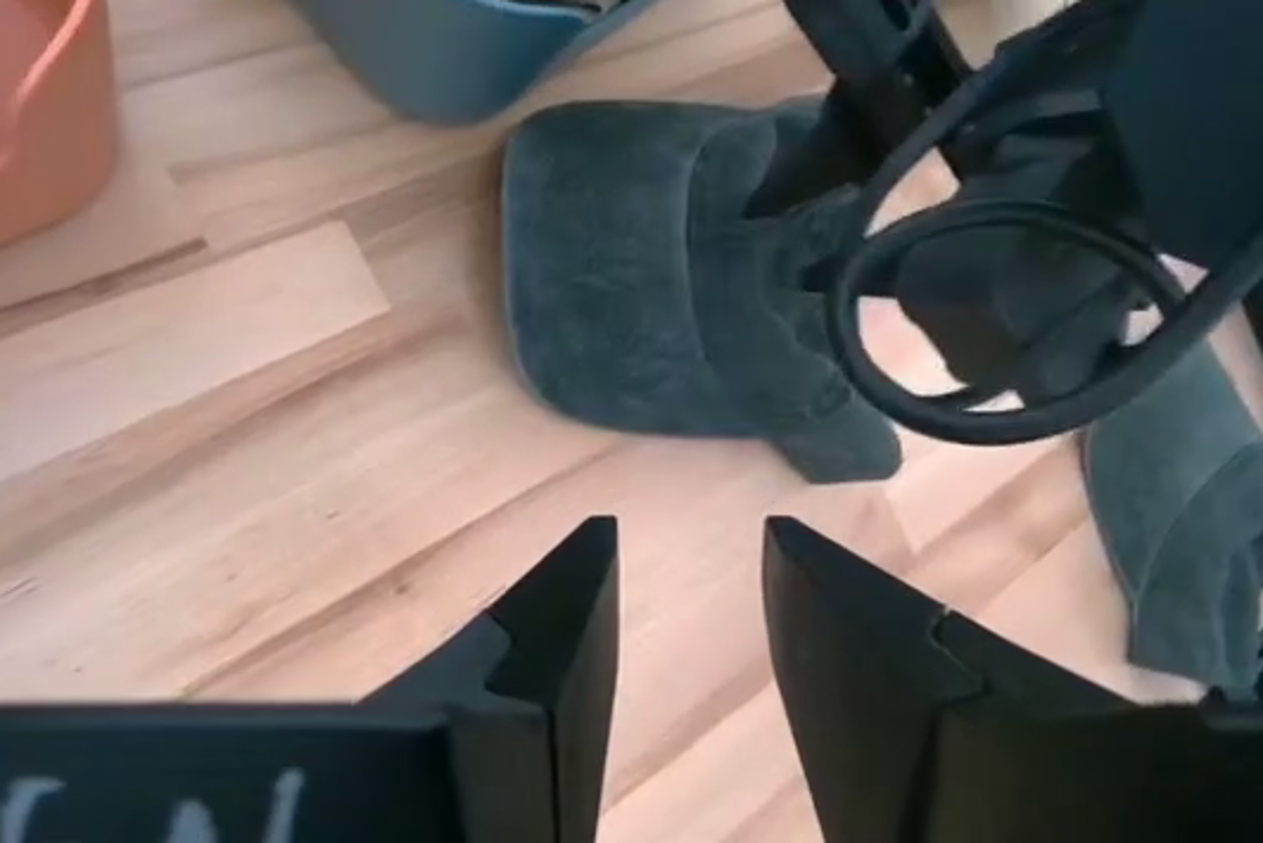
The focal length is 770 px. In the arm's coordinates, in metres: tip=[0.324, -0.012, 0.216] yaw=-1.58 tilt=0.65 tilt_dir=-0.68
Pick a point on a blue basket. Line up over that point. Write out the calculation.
Blue basket: pixel (452, 48)
Where the gripper would land: (412, 544)
Gap right in the picture ~ -0.008 m, after correcting for the viewing angle (in raw pixels, the point is right of the landing spot)
Gap up in the picture ~ 0.162 m
Picture right, in the arm's axes = (cos(yaw), sin(yaw)) = (cos(-1.58), sin(-1.58)) = (-0.009, -1.000)
Picture up, in the arm's axes = (-sin(yaw), cos(yaw)) = (1.000, -0.009)
Move = gap right * picture right + gap up * picture up = -0.008 * (-0.009, -1.000) + 0.162 * (1.000, -0.009) = (0.162, 0.007) m
Goal = tip + move = (0.324, -0.012) + (0.162, 0.007) = (0.486, -0.005) m
Length of the move = sqrt(0.162**2 + 0.007**2) = 0.162 m
Lined up to begin with (within 0.02 m)? 0.162 >= 0.02, so no
